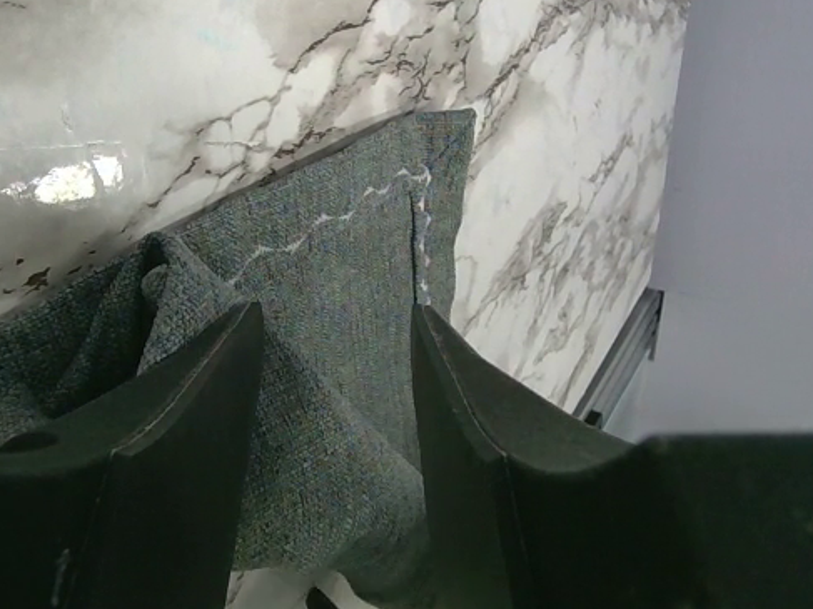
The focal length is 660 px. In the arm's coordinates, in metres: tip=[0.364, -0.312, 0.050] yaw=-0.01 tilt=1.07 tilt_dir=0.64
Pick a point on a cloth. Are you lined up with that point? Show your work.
Cloth: pixel (344, 241)
Spot straight below the gripper: (232, 288)
Error right in the image: about 0.046 m
Error up in the image: about 0.000 m
Image right, in the arm's axes = (cos(yaw), sin(yaw)) = (cos(-0.01), sin(-0.01)) = (1.000, -0.010)
Image up, in the arm's axes = (-sin(yaw), cos(yaw)) = (0.010, 1.000)
Move = error right * image right + error up * image up = 0.046 * (1.000, -0.010) + 0.000 * (0.010, 1.000) = (0.046, 0.000) m
Goal = tip + move = (0.364, -0.312) + (0.046, 0.000) = (0.410, -0.312) m
Distance to move = sqrt(0.046^2 + 0.000^2) = 0.046 m
Lined up (within 0.02 m)? 0.046 >= 0.02, so no
